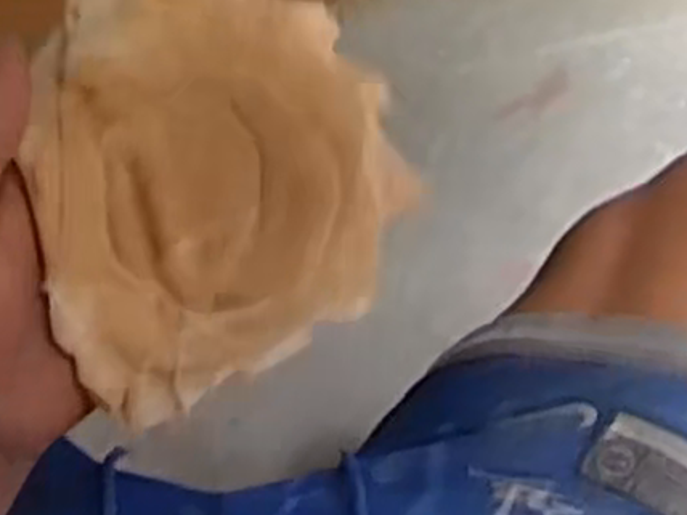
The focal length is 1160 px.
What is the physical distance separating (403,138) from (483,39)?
0.331ft

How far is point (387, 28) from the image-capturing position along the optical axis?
2.867ft

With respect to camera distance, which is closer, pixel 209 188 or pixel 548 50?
pixel 209 188

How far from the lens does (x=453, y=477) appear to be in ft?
1.950

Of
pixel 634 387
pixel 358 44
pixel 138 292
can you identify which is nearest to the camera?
pixel 138 292

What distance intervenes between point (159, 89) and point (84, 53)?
29mm

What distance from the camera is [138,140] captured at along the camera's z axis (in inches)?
16.11

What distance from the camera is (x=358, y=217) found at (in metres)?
0.433

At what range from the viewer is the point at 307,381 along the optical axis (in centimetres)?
88.1

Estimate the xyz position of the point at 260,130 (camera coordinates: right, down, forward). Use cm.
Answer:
(-3.0, -4.6, 41.5)

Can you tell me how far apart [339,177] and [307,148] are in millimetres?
16

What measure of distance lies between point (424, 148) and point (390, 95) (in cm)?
4.9

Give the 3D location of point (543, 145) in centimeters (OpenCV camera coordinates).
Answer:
(15.9, -8.9, 92.2)

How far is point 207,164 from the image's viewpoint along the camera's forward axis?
41.3 centimetres

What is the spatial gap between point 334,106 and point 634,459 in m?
0.274

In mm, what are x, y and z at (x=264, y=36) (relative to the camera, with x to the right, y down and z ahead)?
(-29, -80, 419)

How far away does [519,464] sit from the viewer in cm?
59.7

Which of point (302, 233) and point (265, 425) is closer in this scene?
point (302, 233)

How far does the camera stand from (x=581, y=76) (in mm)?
925

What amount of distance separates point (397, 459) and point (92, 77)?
29.6 centimetres

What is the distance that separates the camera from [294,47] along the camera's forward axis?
0.422m

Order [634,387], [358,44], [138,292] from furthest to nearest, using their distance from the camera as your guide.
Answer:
[358,44] > [634,387] > [138,292]

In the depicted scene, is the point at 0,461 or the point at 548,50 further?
the point at 548,50
